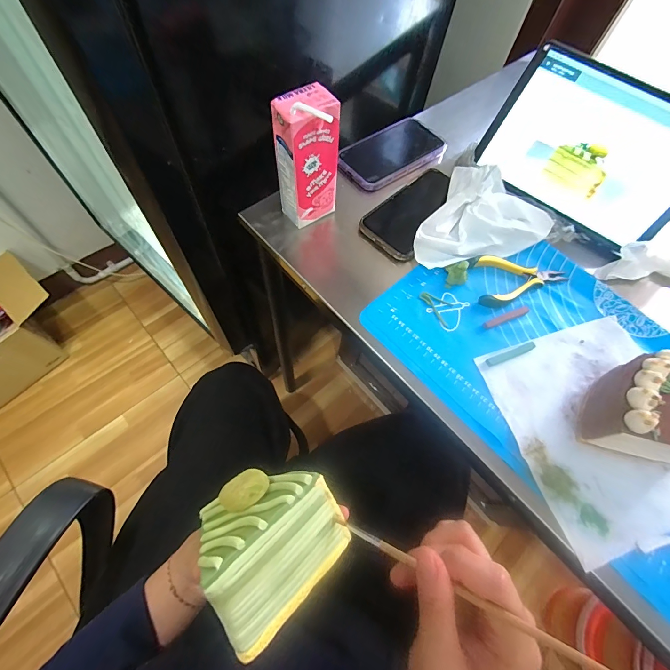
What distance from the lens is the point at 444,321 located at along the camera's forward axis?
0.37m

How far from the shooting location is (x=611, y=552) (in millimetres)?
285

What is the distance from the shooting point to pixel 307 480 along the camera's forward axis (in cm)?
22.4

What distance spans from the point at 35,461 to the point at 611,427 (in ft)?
4.21

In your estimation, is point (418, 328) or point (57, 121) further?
point (57, 121)

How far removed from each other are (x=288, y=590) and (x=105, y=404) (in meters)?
1.06

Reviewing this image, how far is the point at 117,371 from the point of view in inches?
42.29

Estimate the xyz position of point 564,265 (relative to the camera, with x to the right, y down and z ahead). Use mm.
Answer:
(279, -84, 411)

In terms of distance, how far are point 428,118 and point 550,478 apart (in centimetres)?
53.1

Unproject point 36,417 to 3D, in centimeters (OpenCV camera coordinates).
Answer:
(-86.7, 23.8, 98.4)

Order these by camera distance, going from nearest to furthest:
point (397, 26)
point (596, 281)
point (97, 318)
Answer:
point (596, 281) < point (397, 26) < point (97, 318)

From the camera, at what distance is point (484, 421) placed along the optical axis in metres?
0.33

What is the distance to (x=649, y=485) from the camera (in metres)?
0.31

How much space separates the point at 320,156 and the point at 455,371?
0.850 feet

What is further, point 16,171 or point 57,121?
point 16,171

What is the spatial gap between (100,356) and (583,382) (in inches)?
49.19

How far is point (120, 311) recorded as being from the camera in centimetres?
115.8

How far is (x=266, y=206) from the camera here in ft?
1.41

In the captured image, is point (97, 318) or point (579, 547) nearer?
point (579, 547)

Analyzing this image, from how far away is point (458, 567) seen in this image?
0.566ft

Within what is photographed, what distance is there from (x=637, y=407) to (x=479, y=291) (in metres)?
0.18

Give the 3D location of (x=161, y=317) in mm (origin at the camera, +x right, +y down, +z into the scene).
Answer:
(-594, -59, 1160)

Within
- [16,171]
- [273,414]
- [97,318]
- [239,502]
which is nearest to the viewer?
[239,502]
